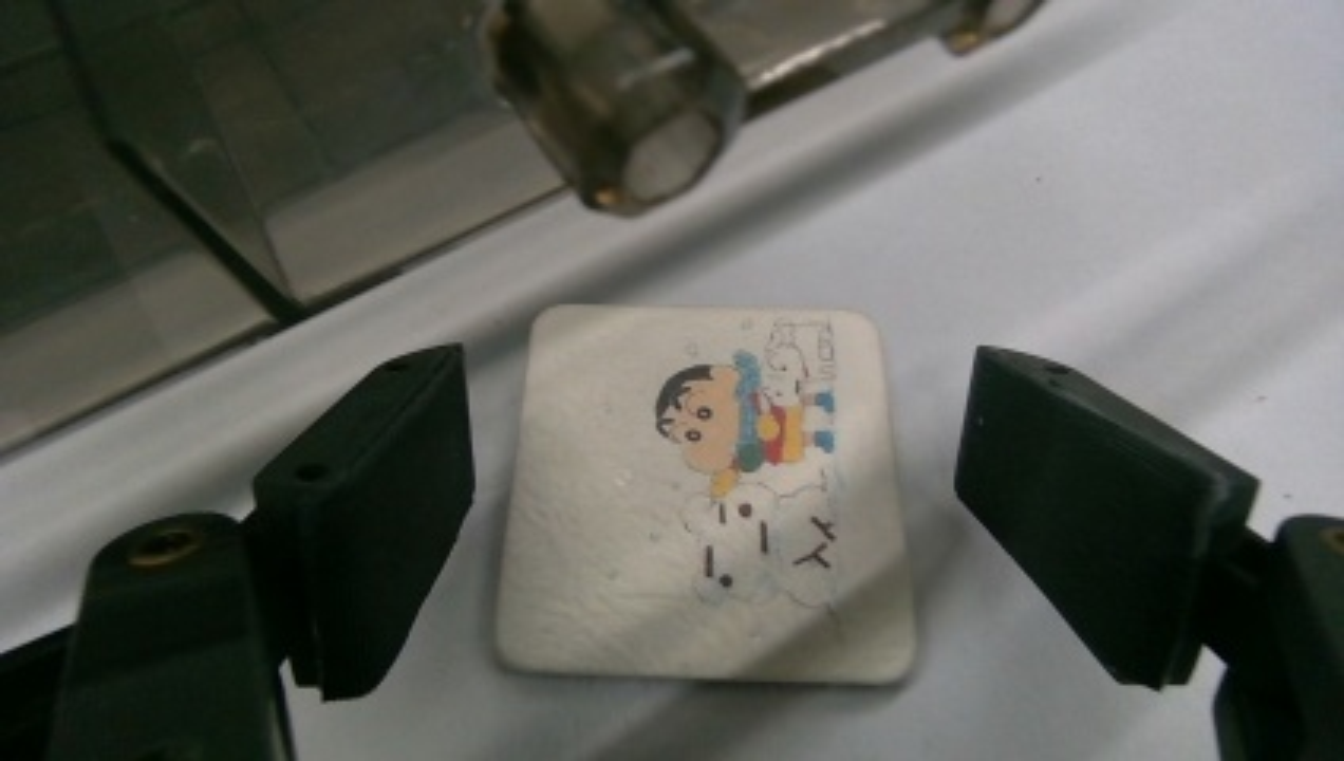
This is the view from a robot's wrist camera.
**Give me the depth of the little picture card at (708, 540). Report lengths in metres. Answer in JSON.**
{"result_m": 0.101}

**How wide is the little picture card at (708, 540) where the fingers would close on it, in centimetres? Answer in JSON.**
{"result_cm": 5.8}

